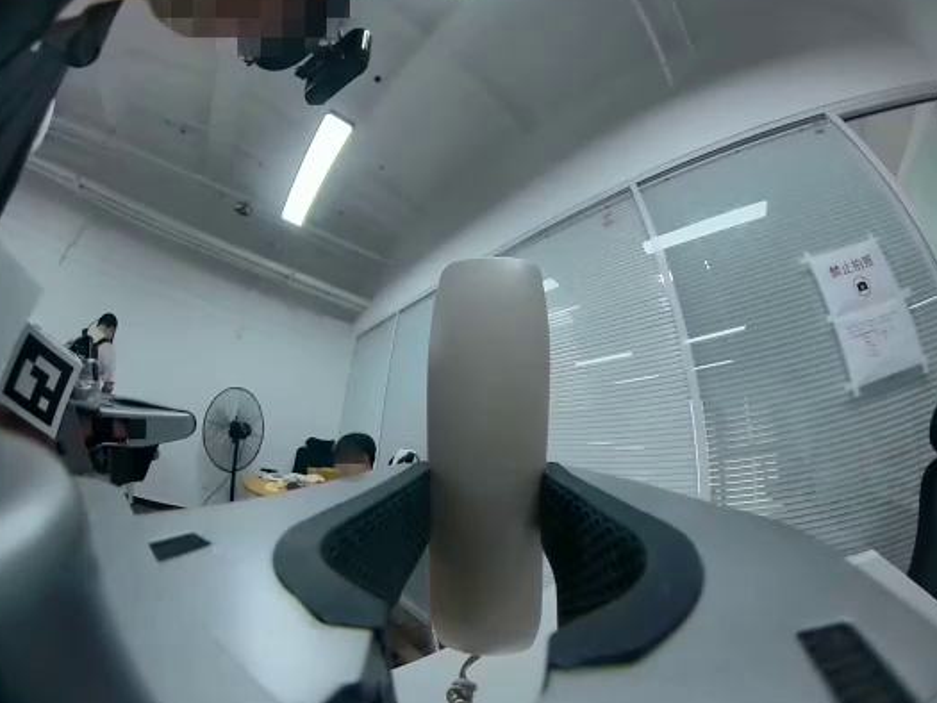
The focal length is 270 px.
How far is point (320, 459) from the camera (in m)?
2.479
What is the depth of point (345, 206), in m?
2.639
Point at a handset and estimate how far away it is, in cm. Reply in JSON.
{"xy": [489, 461], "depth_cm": 8.8}
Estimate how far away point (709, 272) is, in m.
0.814
